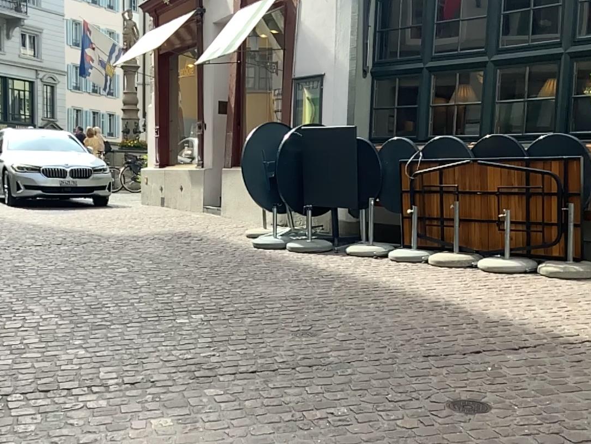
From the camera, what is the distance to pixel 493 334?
4885 mm

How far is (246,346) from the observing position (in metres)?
4.69

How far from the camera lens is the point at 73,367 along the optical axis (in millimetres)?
4356

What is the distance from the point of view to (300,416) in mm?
3587

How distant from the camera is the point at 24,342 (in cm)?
485

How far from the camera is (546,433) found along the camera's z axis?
3.35 metres
